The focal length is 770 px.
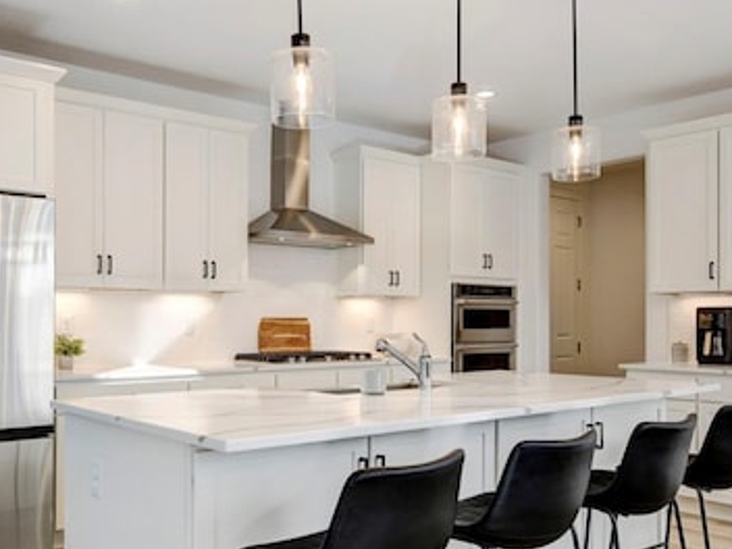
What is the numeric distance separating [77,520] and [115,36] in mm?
2768

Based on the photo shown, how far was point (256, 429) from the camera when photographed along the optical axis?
2.03m

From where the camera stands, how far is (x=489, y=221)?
6.36 m

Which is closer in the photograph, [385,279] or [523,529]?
[523,529]

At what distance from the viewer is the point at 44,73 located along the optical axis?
383 cm

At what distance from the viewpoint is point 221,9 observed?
12.9ft

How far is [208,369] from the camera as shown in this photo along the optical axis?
4617mm

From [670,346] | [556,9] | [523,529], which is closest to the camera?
[523,529]

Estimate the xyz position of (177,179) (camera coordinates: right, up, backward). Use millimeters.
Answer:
(-1166, 582, -4743)

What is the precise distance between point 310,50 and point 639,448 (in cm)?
175

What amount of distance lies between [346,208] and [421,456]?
351cm

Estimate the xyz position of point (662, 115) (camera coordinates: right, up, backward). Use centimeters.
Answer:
(215, 115, -582)

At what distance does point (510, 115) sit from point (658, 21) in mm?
1918

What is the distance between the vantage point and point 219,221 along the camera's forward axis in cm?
496

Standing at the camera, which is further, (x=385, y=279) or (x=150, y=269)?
(x=385, y=279)

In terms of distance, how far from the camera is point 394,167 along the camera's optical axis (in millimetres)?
6027

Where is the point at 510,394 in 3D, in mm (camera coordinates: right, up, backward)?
(568, -475, -3069)

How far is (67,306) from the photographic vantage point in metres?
4.63

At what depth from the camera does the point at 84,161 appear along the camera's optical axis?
4.33 metres

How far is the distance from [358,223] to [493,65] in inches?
61.9

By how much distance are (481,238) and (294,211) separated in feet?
5.44

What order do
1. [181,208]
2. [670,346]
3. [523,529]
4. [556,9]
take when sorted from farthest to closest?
[670,346] > [181,208] > [556,9] > [523,529]

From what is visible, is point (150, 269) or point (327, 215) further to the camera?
point (327, 215)
